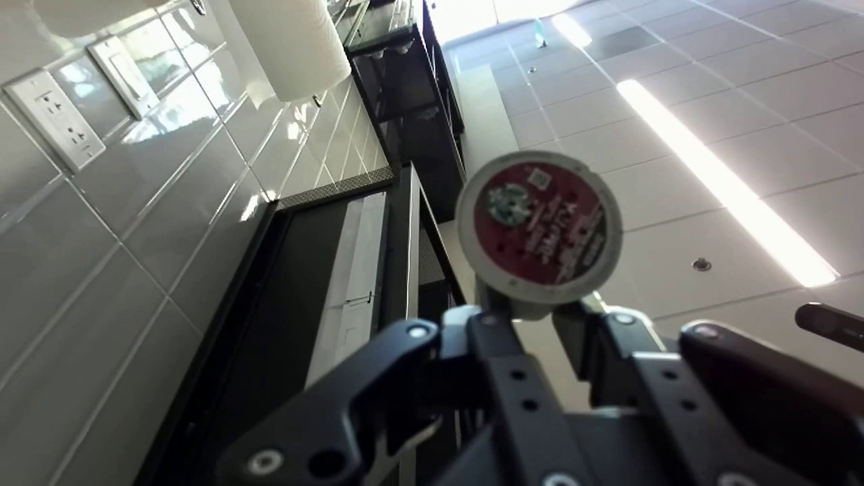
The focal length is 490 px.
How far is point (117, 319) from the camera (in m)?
0.608
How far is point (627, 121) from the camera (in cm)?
279.8
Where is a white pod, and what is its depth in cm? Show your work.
Pixel: (540, 225)
Edge pixels: (506, 154), (574, 300)
Size in the image = √((574 − 506)² + (300 − 154)²) = 161 px
Real size ≈ 4.5 cm
Depth = focal length × real size ÷ size in the image = 490 × 4.5 ÷ 161 = 13.7 cm
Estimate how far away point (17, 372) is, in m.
0.480
